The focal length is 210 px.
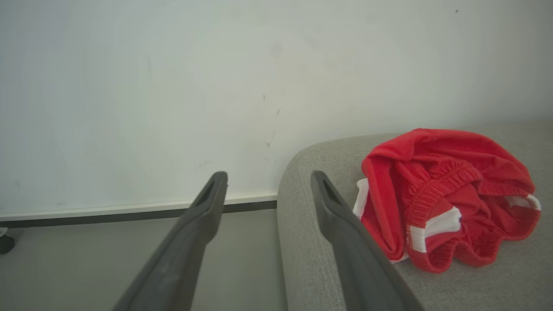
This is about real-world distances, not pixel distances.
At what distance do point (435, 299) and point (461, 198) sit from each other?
9.3cm

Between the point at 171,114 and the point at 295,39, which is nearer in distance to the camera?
the point at 295,39

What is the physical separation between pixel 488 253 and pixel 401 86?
41.0 centimetres

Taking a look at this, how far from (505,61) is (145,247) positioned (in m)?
1.045

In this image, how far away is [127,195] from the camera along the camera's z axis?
0.623m

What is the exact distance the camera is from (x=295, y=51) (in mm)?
420

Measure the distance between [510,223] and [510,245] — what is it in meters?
0.024

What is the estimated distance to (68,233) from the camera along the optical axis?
0.643 metres

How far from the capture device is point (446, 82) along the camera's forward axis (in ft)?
1.553

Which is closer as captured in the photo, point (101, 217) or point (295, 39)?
point (295, 39)

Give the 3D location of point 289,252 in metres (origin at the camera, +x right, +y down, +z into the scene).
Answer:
(0.016, 0.125, 0.326)

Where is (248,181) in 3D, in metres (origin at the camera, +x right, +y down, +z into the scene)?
(-0.092, 0.026, 0.618)

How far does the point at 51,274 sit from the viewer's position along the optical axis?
540 mm

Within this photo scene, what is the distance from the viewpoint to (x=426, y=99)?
0.497 m

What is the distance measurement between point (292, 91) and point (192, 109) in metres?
0.234

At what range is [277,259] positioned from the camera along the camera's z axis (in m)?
0.568

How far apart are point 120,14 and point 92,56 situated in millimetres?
108

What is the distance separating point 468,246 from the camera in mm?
181

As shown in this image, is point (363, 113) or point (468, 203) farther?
point (363, 113)

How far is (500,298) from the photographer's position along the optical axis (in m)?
0.170

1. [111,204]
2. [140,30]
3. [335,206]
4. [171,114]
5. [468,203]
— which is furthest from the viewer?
[111,204]

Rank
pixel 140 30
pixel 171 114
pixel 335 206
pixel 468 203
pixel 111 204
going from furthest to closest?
1. pixel 111 204
2. pixel 171 114
3. pixel 140 30
4. pixel 468 203
5. pixel 335 206

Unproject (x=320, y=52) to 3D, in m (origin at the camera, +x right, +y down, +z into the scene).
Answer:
(0.084, -0.245, 0.425)
